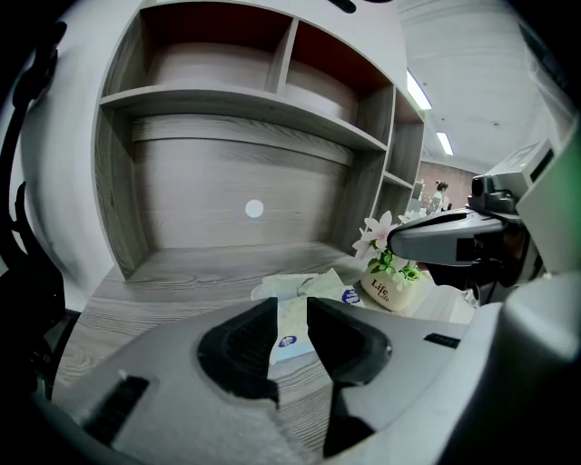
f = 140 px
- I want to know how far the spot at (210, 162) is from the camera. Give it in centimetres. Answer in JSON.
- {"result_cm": 27.0}
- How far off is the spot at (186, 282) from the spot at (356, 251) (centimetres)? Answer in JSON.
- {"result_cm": 45.9}
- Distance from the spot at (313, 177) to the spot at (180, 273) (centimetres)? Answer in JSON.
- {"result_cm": 42.7}
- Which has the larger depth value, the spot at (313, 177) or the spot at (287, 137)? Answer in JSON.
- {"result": "spot at (313, 177)"}
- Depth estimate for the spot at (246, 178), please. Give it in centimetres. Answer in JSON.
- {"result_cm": 32.1}
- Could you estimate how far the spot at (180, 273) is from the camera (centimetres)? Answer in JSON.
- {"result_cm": 24.7}
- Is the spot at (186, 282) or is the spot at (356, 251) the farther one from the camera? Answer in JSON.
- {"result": "spot at (356, 251)"}
